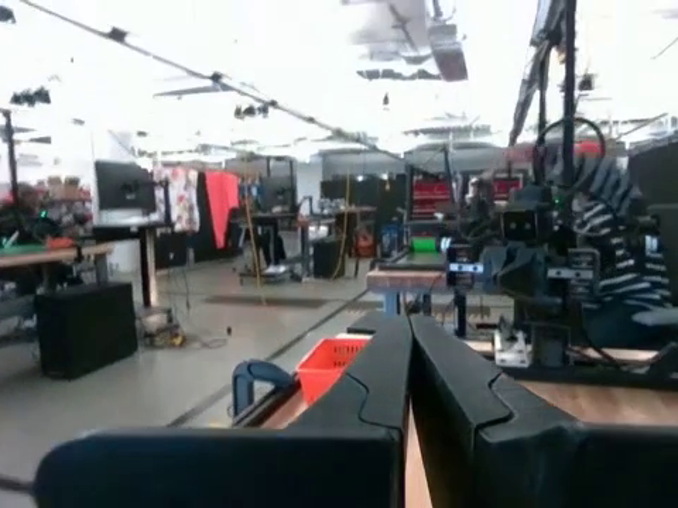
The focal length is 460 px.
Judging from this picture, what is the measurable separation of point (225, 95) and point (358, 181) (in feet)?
5.949

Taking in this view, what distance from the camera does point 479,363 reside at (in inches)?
3.00

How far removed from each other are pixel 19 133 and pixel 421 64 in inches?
154.81

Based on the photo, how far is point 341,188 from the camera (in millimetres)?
5626

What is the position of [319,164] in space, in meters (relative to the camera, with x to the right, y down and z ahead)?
(-0.219, -1.093, 5.624)

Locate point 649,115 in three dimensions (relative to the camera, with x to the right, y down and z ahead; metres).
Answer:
(3.212, -1.443, 4.496)

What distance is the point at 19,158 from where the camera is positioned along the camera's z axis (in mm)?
4262

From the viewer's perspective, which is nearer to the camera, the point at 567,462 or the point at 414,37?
the point at 567,462

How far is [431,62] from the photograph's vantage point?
15.301ft

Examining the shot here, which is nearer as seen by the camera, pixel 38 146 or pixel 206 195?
pixel 38 146

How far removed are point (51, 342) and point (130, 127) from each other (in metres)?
2.963

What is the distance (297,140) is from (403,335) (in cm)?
558.8

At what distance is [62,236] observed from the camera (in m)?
3.723

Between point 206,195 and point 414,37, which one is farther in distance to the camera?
point 206,195

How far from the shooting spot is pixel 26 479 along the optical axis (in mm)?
2013

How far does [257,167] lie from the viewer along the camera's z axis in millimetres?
5628

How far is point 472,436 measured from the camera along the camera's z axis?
0.059 m
